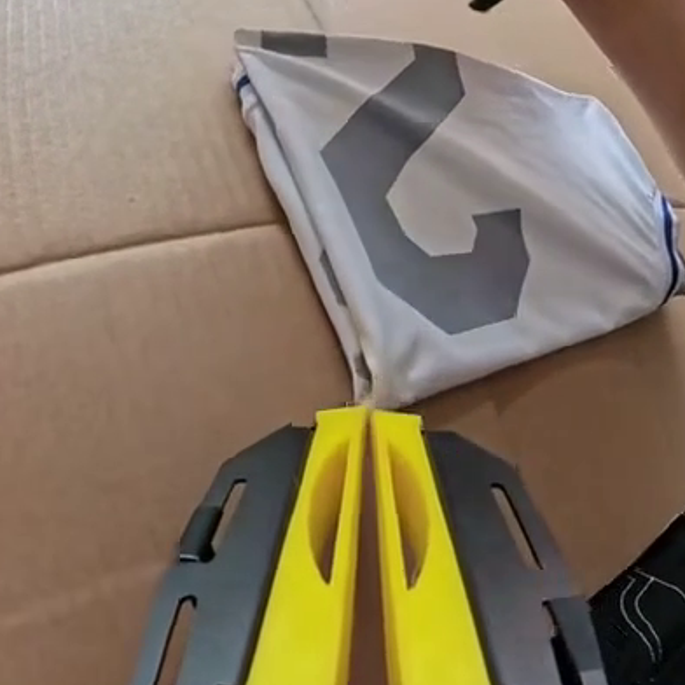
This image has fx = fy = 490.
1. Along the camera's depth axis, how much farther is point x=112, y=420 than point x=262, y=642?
About 8.6 cm further away.
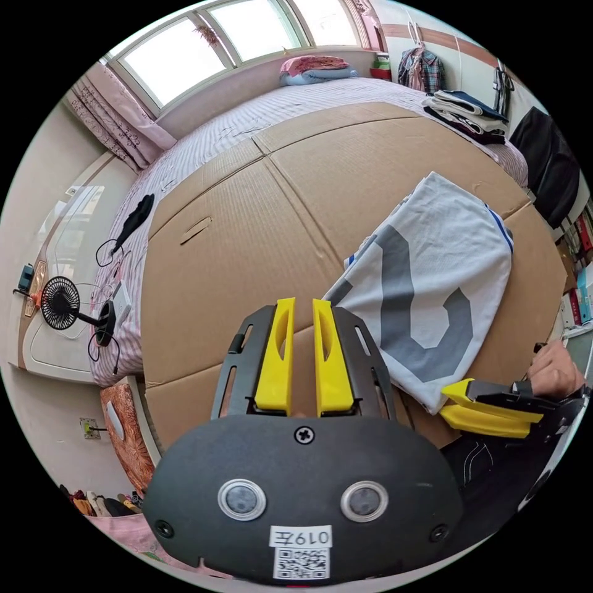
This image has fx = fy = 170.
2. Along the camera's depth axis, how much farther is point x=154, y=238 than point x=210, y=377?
About 23.3 cm further away.
